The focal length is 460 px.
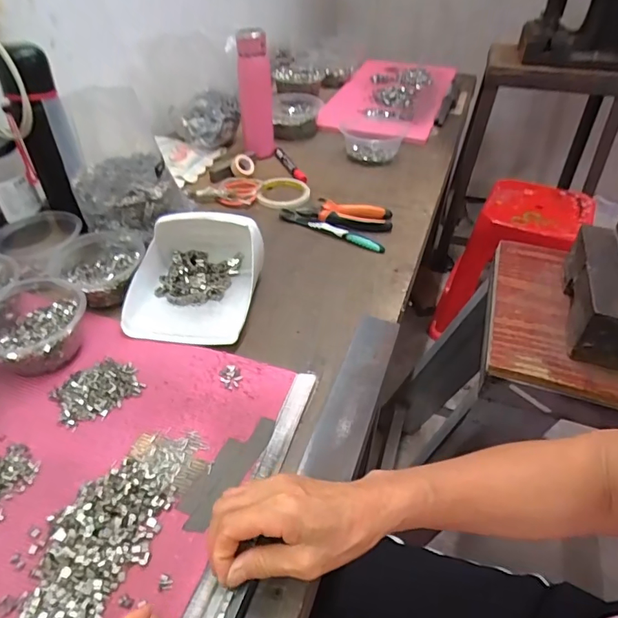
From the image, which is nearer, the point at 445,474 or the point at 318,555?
the point at 318,555

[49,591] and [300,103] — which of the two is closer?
[49,591]

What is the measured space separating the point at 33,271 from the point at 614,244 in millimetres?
803

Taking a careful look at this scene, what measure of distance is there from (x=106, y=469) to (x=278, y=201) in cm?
51.8

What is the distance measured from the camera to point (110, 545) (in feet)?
1.193

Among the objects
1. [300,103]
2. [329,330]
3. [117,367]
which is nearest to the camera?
[117,367]

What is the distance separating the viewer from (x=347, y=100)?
3.624 ft

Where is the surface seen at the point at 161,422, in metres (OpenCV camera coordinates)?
(-0.147, 0.113, 0.457)

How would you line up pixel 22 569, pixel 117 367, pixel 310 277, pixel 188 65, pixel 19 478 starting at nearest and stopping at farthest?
1. pixel 22 569
2. pixel 19 478
3. pixel 117 367
4. pixel 310 277
5. pixel 188 65

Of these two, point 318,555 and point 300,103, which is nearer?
point 318,555

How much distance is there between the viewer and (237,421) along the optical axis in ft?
1.498

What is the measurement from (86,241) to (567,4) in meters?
1.449

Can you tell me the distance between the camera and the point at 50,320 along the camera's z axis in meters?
0.516

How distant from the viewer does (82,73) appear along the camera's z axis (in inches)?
37.09

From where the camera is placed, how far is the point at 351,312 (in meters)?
0.583

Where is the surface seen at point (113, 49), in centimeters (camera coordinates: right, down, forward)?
(-38.4, -51.0, 88.9)

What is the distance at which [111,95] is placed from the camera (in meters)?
0.589

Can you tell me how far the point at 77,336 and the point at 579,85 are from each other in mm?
1519

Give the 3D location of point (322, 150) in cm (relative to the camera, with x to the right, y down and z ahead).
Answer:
(2.8, -33.9, 97.8)

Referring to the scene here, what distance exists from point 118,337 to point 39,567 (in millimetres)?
245

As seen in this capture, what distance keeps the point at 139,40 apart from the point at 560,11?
1226 millimetres

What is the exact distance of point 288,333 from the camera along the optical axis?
1.830 ft

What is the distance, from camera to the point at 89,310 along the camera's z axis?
576mm
